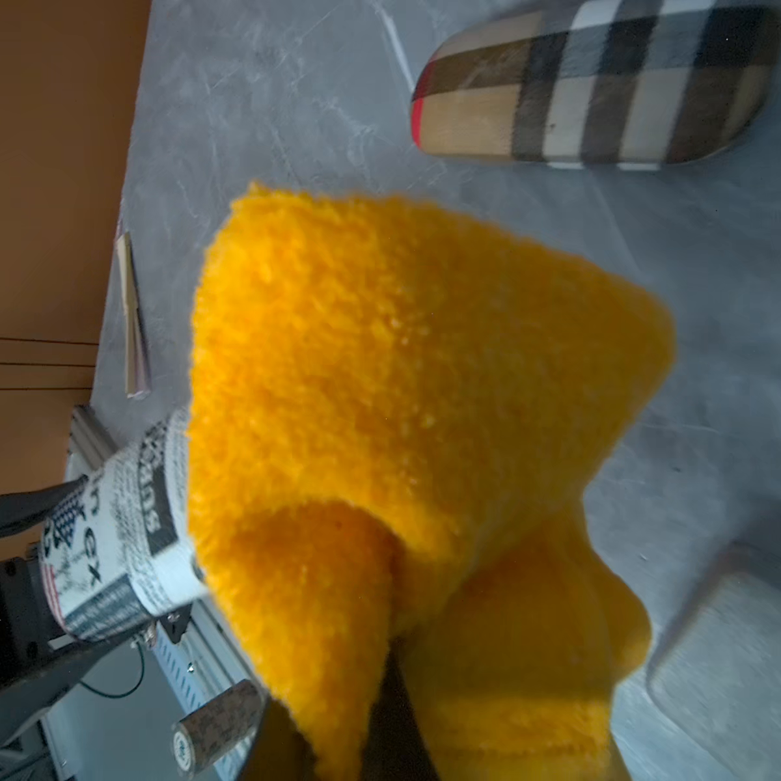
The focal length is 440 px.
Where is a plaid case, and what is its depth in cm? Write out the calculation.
Location: (629, 82)
Edges: (418, 83), (768, 83)
Apparent span = 768 - 418 = 350 px
Actual span ≈ 15.6 cm
Depth = focal length * actual span / apparent span = 440 * 15.6 / 350 = 19.6 cm
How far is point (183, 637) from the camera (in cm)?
49.0
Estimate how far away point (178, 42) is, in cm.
50.6
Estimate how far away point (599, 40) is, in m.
0.187
